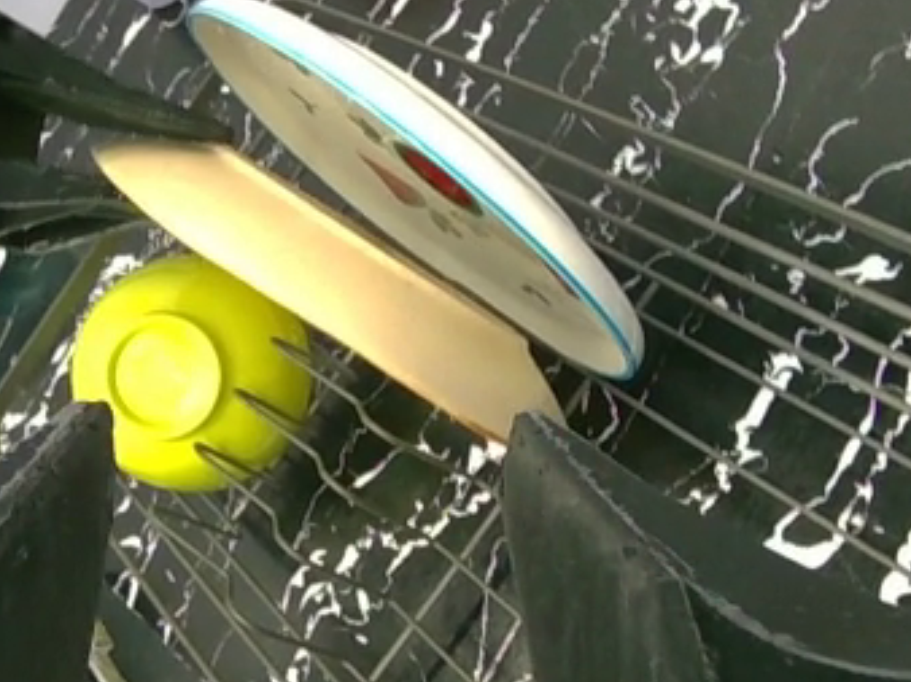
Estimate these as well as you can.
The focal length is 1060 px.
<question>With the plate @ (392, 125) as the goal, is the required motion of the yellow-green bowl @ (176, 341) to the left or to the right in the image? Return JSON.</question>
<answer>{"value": "right"}</answer>
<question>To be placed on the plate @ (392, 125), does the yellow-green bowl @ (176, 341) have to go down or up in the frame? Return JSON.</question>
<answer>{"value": "up"}</answer>
